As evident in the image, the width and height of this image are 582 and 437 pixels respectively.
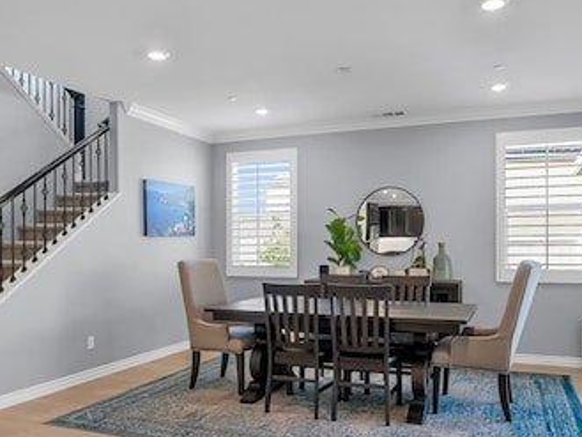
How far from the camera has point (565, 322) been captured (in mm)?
5373

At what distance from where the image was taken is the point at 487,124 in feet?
19.0

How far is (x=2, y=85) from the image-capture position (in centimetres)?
558

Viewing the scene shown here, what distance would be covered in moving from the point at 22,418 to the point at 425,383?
2.90m

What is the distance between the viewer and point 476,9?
3.32m

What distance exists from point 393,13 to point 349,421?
106 inches

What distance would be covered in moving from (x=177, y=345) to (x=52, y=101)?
10.4ft

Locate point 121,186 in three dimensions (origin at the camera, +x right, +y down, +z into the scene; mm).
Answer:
(-1683, -309, 5543)

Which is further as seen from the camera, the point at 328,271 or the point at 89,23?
the point at 328,271

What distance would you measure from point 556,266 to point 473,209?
100 cm

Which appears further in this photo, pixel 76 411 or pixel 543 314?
pixel 543 314

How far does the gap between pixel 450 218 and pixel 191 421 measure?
350 centimetres

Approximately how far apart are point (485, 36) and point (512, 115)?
83.9 inches

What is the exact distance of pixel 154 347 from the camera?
19.6 feet

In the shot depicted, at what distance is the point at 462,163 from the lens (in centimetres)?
586

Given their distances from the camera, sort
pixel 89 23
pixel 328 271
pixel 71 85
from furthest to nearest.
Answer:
pixel 328 271 → pixel 71 85 → pixel 89 23

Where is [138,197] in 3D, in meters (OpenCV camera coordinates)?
(-1.58, -0.21, 5.81)

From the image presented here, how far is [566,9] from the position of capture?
3.31 metres

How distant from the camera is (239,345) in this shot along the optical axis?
437 centimetres

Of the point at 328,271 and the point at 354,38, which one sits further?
the point at 328,271

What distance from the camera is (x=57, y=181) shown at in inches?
245

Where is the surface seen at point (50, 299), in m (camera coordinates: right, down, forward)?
(-2.04, 0.70, 4.72)

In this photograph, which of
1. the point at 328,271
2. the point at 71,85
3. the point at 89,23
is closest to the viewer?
the point at 89,23
